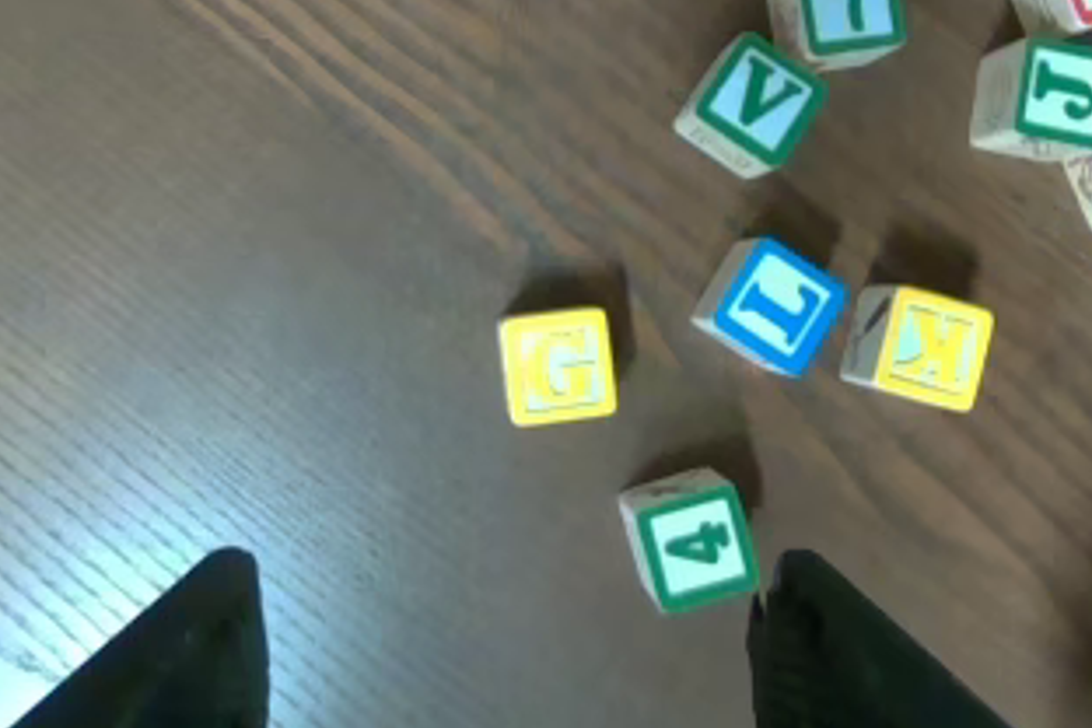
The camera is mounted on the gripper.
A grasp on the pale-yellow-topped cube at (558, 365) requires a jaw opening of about 1.2 inches.
